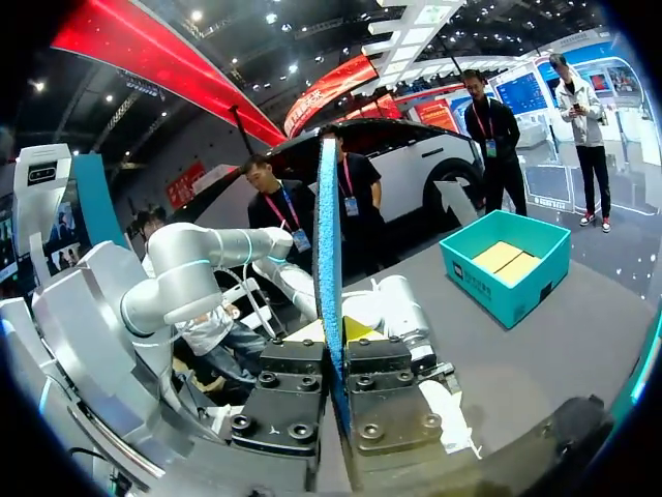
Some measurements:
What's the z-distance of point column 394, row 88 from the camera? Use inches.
182.2 inches

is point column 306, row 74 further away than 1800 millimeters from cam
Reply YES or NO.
YES

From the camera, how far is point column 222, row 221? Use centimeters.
269.0 centimeters

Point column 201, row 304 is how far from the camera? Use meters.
0.331 meters

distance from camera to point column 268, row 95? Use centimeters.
446.5 centimeters

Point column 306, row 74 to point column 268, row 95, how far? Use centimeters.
111.4 centimeters

